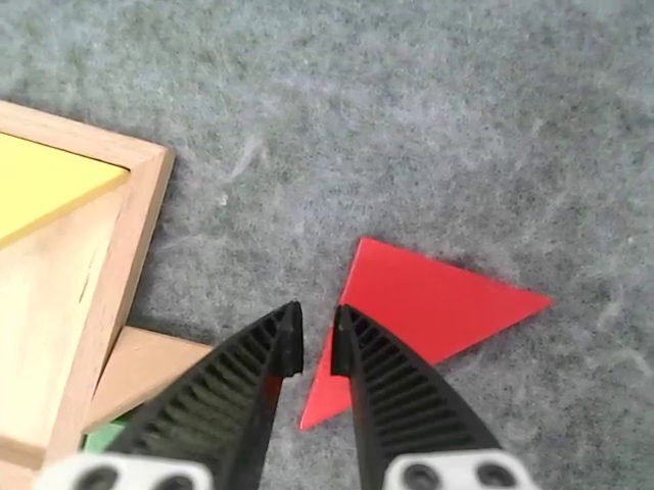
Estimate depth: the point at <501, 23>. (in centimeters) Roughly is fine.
17 cm.

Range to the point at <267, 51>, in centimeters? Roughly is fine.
17 cm.

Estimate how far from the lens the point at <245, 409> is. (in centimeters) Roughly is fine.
9 cm.

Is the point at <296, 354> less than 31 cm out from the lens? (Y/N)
Y.

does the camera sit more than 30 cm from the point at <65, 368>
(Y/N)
N.

